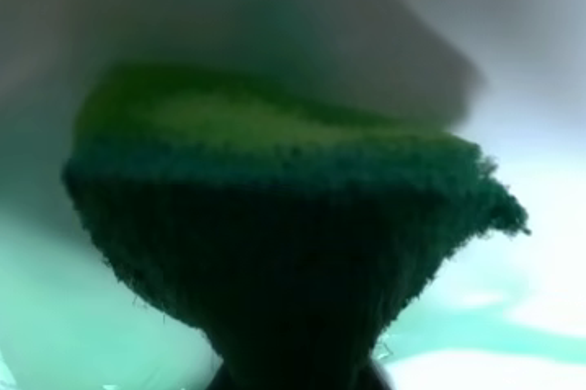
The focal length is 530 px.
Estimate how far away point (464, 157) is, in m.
0.086
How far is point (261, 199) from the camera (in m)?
0.072
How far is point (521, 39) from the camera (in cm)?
7.9
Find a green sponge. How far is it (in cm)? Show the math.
Position in the image: (278, 208)
Edge pixels: (151, 65), (398, 312)
Span in the image = √((398 - 151)² + (312 - 65)²) = 349 px
Actual span ≈ 5.0 cm
Depth = focal length × actual span / span in the image = 530 × 5.0 / 349 = 7.6 cm
